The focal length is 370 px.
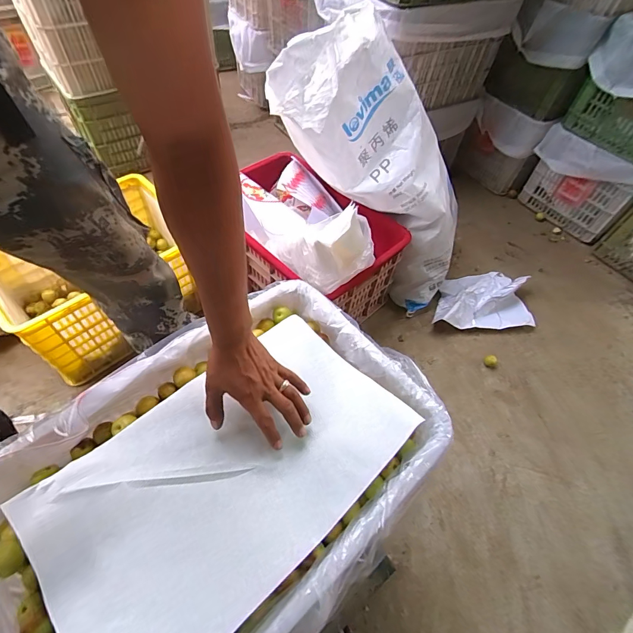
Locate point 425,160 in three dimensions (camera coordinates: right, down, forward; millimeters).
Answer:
(288, -415, 985)

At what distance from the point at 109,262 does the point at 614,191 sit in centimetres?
160.5

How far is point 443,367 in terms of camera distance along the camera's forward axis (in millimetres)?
1123

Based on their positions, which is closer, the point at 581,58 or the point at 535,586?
the point at 535,586

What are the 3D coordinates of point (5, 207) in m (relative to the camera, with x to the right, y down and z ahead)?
(-0.403, -0.141, 0.480)

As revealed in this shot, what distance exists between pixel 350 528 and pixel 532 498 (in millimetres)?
696

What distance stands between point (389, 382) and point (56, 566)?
460 mm

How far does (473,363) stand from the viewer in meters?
1.144

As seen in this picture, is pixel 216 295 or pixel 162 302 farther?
pixel 162 302

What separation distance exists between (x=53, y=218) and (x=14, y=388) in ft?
2.396

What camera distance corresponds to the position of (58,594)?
1.233 feet

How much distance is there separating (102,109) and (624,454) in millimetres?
1988

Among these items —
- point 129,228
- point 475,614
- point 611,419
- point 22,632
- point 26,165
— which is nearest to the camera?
point 22,632

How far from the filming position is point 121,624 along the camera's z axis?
1.172 feet

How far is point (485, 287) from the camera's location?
124.3cm

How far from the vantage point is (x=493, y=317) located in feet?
4.049

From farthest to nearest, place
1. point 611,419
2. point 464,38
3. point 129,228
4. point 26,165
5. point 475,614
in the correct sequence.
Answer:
1. point 464,38
2. point 611,419
3. point 475,614
4. point 129,228
5. point 26,165

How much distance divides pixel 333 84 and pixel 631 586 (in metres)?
1.266

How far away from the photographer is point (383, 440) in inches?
20.27

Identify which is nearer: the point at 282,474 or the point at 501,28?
the point at 282,474

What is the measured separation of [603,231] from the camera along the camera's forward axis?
56.90 inches

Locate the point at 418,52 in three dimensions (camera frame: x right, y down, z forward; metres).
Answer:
(0.316, -0.817, 1.149)

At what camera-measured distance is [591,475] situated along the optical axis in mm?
938
